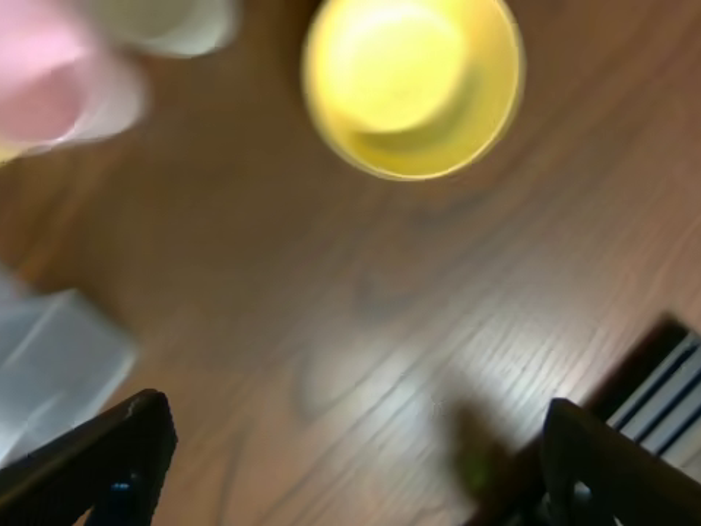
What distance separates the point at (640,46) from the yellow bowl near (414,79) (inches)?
5.9in

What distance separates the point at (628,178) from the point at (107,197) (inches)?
14.0in

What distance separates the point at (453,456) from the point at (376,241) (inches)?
7.0in

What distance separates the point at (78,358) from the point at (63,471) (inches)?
12.7in

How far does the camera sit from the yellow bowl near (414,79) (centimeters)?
30.6cm

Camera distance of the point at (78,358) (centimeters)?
34.3cm

